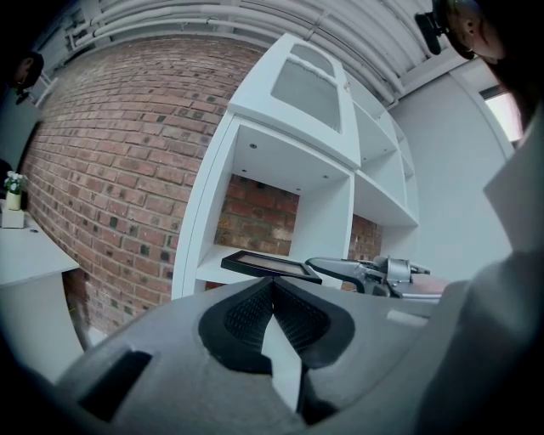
[request] what depth is the point at (206, 121) at
Use inches.
[reply] approx. 17.5 inches
[request] In the actual world, the shelf board at (212, 270) is how far from the point at (324, 144) in inches?
[reply] approx. 11.4 inches
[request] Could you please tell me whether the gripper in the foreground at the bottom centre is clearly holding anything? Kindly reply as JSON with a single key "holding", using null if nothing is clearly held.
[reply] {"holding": null}
[request] Are the camera and the point at (245, 285) separated by more than 2 inches? Return a boolean.
[reply] true
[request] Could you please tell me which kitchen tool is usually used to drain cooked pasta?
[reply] A colander
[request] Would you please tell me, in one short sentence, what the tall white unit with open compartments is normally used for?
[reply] It is normally used for storing and displaying things.
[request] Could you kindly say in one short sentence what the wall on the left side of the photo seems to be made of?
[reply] The wall seems to be made of reddish-brown bricks.
